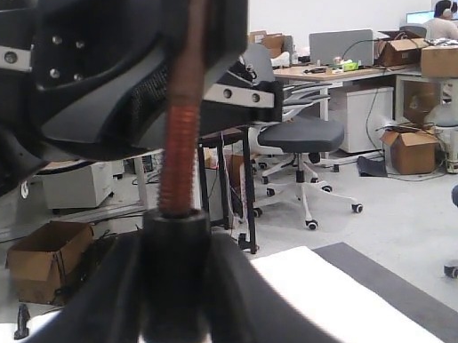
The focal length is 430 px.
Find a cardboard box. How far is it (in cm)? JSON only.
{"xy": [44, 259], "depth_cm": 196.6}
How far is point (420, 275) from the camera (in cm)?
192.8
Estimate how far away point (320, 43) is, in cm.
385.6
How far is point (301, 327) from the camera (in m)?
0.074
